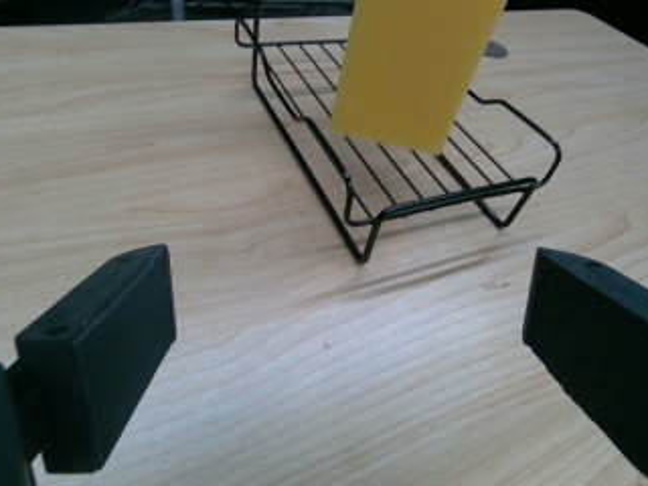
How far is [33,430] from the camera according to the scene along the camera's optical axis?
2.37 inches

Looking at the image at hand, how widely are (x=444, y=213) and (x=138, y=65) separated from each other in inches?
10.33

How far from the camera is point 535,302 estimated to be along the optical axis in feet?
0.309

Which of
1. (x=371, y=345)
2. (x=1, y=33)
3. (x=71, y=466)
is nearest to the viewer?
(x=71, y=466)

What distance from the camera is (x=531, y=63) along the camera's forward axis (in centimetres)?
47.4

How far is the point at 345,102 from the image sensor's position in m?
0.249

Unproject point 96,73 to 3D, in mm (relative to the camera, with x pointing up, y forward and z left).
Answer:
(129, 327, 173)

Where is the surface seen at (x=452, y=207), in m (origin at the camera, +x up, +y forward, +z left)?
(0.024, 0.297, -0.086)

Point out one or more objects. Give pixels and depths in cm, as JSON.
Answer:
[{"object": "rack", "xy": [444, 183], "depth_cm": 31.5}, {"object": "yellow block", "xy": [410, 65], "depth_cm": 23.0}]

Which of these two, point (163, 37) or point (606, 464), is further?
point (163, 37)

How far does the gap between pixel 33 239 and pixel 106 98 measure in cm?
13.4

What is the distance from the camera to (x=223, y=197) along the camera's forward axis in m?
0.266

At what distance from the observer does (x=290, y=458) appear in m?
0.178

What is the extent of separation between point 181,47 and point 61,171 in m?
0.174

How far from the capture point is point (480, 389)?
214mm

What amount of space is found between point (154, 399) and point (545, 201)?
28.4cm

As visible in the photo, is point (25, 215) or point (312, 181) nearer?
point (25, 215)

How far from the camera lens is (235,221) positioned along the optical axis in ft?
0.839
